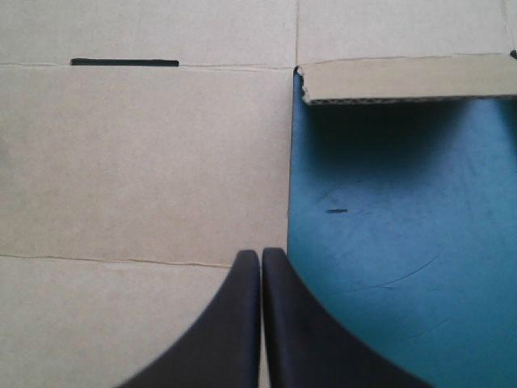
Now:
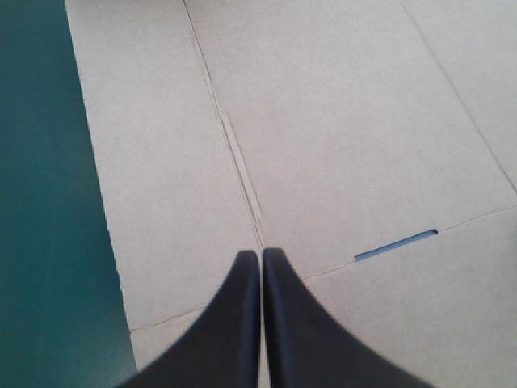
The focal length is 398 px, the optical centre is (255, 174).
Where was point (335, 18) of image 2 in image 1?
out of view
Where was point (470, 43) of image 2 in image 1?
out of view
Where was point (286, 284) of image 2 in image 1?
on the gripper
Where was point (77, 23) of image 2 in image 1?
out of view
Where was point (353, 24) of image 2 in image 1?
out of view
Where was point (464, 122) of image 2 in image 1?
out of view
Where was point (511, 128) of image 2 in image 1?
out of view
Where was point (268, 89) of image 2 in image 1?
out of view
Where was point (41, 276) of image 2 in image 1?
out of view
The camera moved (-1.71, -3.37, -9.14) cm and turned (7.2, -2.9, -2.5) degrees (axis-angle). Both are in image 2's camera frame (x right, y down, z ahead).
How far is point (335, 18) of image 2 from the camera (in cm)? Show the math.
In image 1: out of view, so can't triangulate
Depth ≈ 33.8 cm
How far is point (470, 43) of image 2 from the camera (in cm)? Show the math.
In image 1: out of view, so can't triangulate
Depth ≈ 31.9 cm
